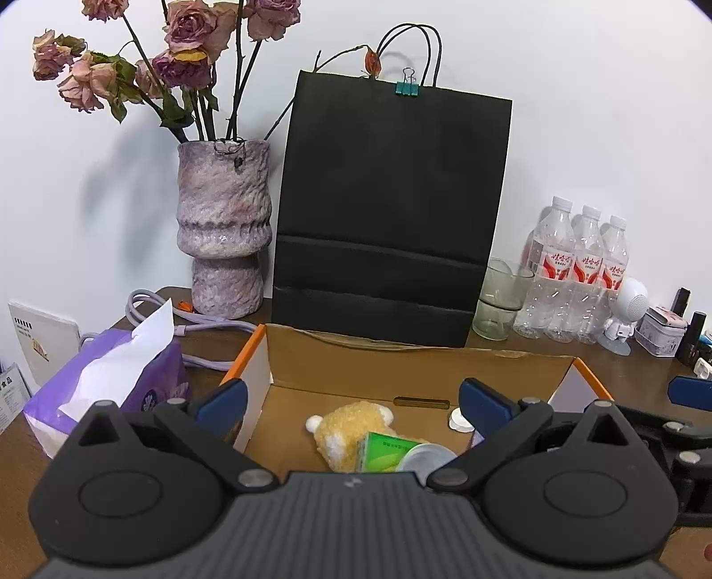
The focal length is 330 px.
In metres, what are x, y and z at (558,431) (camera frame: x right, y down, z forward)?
(0.059, 0.039, 0.079)

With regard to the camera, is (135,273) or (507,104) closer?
(507,104)

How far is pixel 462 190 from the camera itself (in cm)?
35.1

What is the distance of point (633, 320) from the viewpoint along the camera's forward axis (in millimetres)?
447

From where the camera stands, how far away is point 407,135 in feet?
1.118

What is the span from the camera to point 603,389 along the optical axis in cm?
24.1

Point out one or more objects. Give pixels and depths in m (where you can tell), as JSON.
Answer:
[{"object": "black paper bag", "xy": [392, 213], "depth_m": 0.371}, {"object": "yellow plush toy", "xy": [352, 423], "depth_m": 0.224}, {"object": "clear cup", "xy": [427, 457]}, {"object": "green carton", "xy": [387, 450], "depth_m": 0.168}, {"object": "purple tissue pack", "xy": [111, 383], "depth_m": 0.175}, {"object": "open cardboard box", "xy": [401, 361], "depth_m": 0.301}]

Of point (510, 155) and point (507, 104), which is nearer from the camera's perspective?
point (507, 104)

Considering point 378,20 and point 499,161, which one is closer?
point 499,161

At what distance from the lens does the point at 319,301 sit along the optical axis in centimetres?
40.9

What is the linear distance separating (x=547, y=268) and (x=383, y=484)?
0.479 m

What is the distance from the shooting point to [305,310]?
41.2 cm

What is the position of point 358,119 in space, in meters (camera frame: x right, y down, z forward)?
(0.003, -0.203, 0.338)

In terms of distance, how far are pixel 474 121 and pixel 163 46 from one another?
0.517m

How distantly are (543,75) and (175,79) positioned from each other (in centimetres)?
50.3

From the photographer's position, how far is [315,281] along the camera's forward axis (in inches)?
15.85

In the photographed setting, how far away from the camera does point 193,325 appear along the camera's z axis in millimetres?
401

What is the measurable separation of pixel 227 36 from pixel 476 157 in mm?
301
